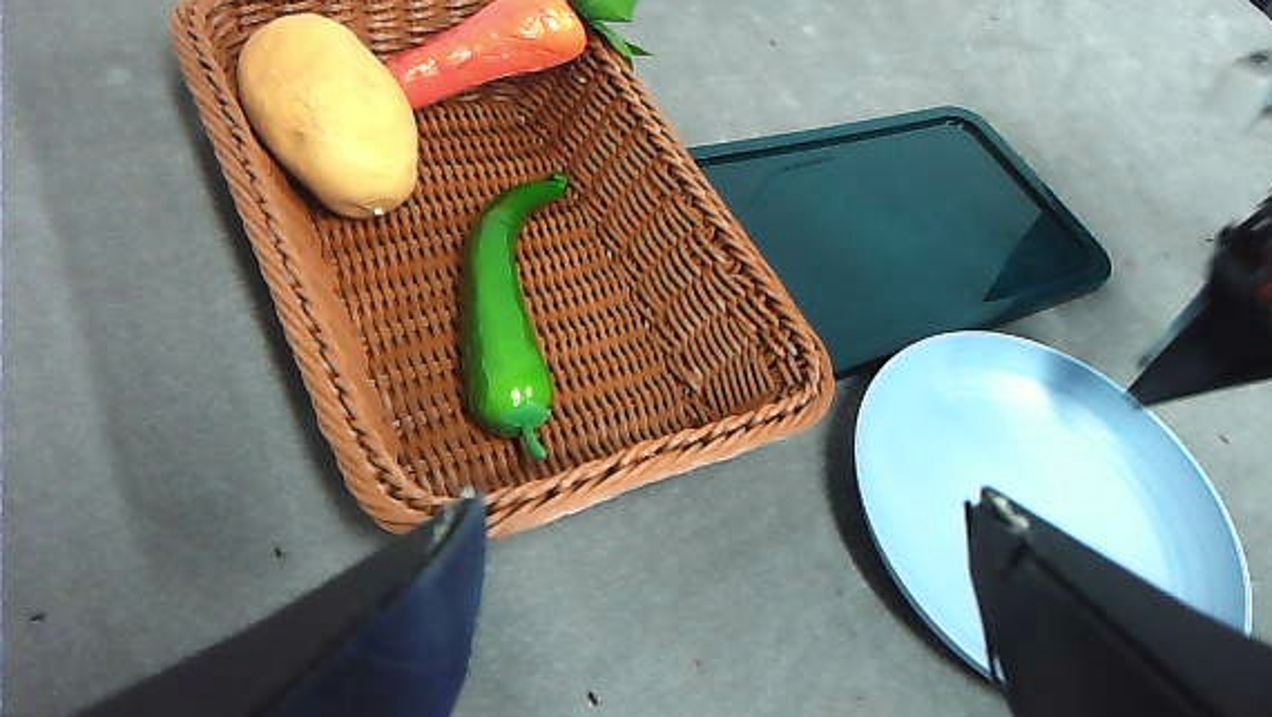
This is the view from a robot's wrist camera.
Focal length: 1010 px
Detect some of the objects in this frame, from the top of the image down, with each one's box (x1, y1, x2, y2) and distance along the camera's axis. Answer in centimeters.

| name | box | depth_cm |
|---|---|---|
| yellow potato | [239, 13, 417, 217] | 41.0 |
| dark green tray | [694, 107, 1111, 375] | 58.6 |
| green chili pepper | [462, 174, 569, 460] | 38.8 |
| light blue plate | [855, 331, 1250, 677] | 51.3 |

